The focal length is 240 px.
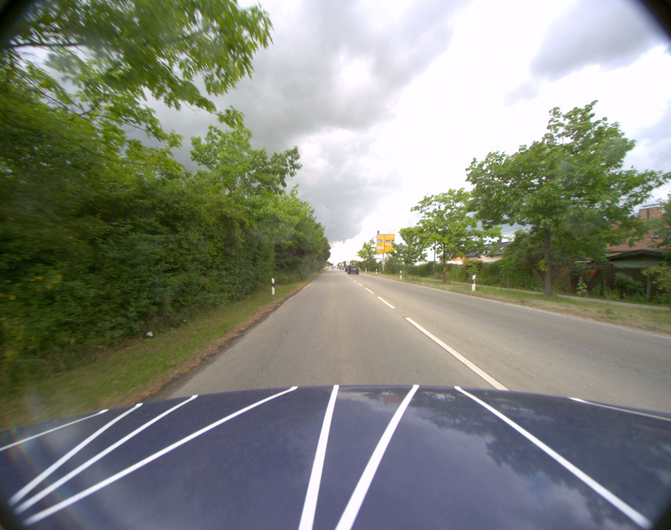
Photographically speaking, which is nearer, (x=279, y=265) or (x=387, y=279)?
(x=279, y=265)

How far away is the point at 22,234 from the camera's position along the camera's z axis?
11.4 feet

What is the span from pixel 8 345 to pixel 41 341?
1.30 ft

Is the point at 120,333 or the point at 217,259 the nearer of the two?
the point at 120,333

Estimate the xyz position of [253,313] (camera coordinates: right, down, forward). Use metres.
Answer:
(-2.95, 1.61, 8.33)

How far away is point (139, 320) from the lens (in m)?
4.99

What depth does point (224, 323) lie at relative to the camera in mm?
7074

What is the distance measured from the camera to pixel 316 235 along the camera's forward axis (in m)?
24.4

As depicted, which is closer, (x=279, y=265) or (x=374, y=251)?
(x=279, y=265)

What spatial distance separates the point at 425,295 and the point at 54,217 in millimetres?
12858

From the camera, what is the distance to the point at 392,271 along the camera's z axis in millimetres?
35742

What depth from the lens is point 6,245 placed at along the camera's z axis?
9.94 ft

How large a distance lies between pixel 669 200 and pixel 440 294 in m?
10.5

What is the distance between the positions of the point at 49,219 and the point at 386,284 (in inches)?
728

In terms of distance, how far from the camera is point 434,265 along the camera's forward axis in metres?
33.2

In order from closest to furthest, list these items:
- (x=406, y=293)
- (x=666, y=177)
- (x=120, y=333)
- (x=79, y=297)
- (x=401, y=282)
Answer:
1. (x=79, y=297)
2. (x=120, y=333)
3. (x=666, y=177)
4. (x=406, y=293)
5. (x=401, y=282)

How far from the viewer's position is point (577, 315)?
24.5ft

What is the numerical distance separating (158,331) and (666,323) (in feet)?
43.8

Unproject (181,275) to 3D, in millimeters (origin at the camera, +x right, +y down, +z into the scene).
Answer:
(-4270, 212, 6457)

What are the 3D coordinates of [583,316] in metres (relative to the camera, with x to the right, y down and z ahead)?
(7.71, 1.52, 7.37)

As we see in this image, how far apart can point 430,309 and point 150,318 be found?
8298 millimetres

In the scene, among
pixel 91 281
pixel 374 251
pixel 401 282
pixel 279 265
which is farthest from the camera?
pixel 374 251

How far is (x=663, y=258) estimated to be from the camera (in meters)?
11.3
